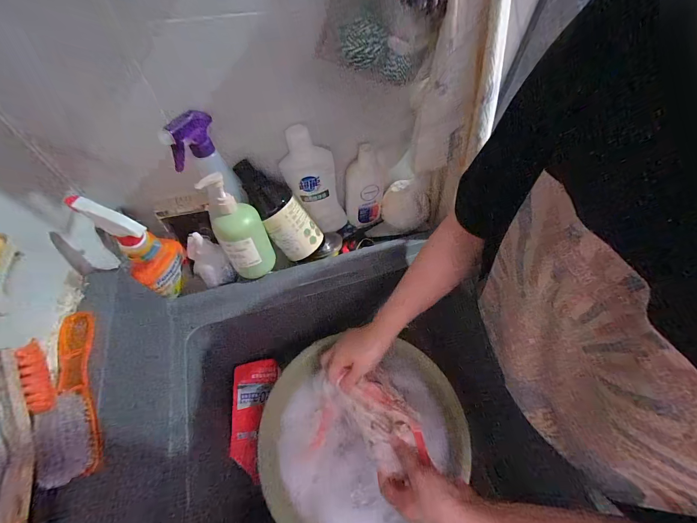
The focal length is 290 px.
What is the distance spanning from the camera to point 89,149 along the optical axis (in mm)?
434

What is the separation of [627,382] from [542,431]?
0.173 meters

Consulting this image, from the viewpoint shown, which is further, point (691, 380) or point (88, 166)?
point (88, 166)

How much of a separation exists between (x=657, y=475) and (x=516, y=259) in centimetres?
18.4

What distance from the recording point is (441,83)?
39.3 centimetres

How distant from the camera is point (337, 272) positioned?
0.566 m

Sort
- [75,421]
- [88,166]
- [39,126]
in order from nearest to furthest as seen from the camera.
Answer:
[75,421], [39,126], [88,166]

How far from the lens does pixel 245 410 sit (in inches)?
21.87

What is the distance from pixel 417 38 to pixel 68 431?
0.585 m

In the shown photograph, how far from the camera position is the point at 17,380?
0.905 ft

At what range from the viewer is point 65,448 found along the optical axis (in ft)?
0.914

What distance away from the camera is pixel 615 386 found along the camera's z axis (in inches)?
8.78

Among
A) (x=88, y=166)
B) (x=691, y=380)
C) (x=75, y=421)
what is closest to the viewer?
(x=691, y=380)

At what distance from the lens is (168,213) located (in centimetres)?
51.8

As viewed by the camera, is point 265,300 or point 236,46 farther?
point 265,300

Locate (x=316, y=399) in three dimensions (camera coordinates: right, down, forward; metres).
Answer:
(-0.062, 0.263, 0.558)

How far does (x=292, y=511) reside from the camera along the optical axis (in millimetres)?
454

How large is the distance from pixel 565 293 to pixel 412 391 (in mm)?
385

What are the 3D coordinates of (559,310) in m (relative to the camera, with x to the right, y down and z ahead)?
(0.182, 0.043, 0.252)

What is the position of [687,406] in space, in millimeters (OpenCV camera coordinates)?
(209, 89, 181)

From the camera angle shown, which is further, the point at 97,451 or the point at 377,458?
the point at 377,458

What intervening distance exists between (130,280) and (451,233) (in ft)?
1.666

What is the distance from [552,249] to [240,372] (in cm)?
56.9
